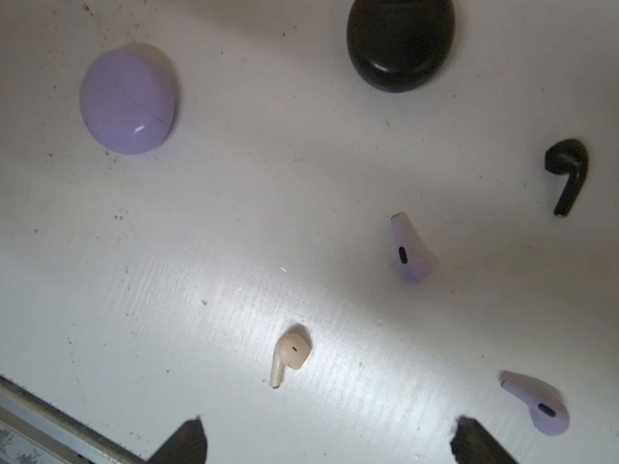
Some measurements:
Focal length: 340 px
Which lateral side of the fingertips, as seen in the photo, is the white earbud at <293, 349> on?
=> left
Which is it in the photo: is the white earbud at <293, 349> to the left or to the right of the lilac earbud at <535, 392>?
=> left
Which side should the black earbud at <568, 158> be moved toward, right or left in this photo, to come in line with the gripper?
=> left
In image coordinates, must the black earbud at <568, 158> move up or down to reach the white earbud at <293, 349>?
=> down
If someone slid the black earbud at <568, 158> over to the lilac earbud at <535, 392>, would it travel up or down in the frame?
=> down
